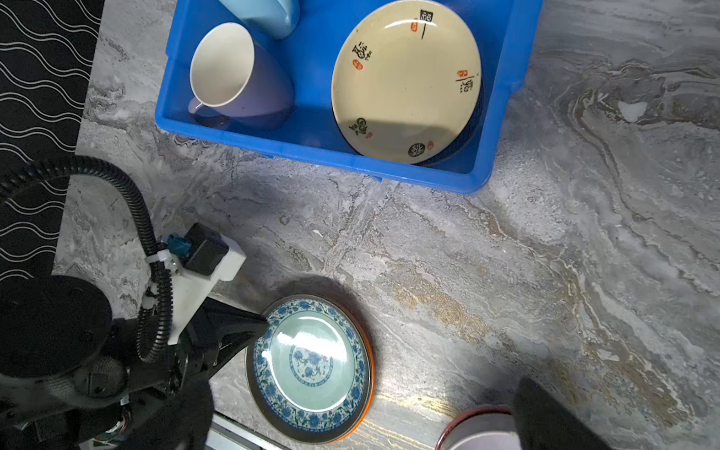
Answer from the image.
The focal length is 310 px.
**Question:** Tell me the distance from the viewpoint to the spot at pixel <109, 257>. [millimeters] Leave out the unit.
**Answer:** 508

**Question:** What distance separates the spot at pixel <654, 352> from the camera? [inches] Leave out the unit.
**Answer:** 10.1

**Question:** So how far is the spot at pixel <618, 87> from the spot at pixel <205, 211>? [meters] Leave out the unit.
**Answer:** 0.496

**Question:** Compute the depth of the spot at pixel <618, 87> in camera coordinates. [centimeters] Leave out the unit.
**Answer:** 27.8

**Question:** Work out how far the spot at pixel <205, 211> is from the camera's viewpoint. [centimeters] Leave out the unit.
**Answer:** 44.2

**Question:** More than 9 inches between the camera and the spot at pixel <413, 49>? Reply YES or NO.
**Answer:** YES.

